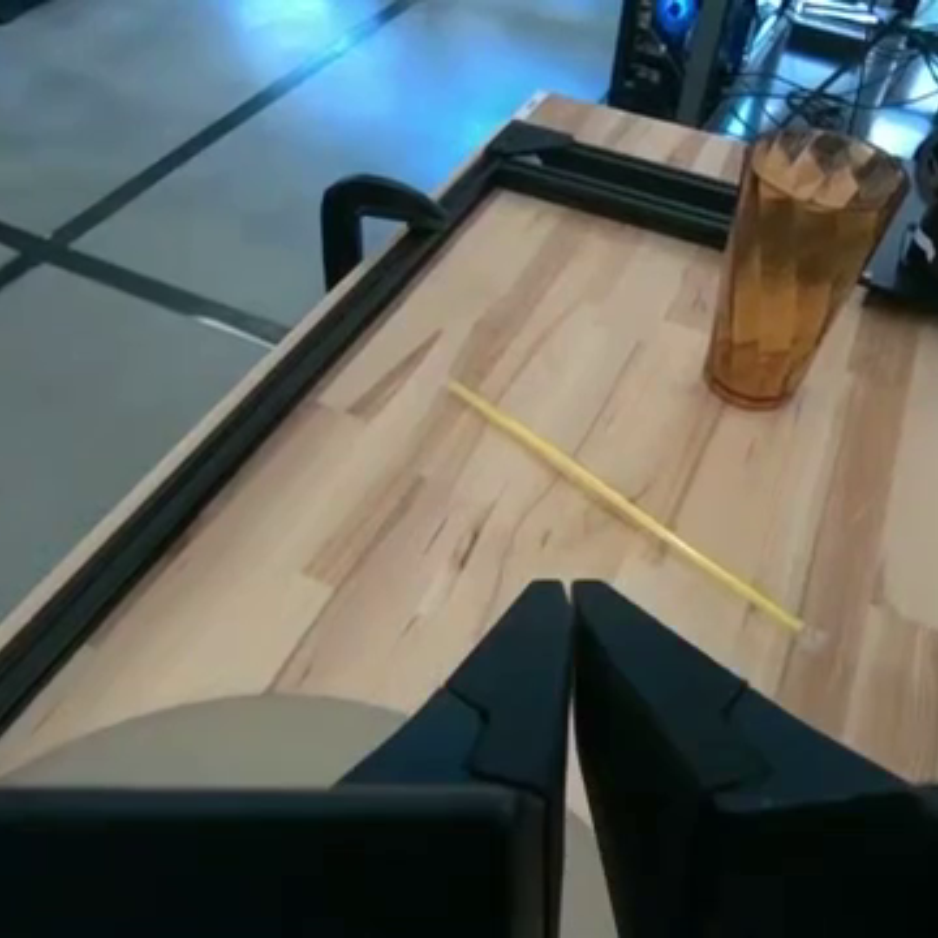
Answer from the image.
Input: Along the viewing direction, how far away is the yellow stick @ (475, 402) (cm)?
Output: 54.5 centimetres
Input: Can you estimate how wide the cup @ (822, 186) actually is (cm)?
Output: 7.2 centimetres
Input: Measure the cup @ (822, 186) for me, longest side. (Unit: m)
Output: 0.169 metres
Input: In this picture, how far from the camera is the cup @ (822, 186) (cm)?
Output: 44.3 centimetres
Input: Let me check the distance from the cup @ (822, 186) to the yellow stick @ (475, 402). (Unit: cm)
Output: 23.6 centimetres
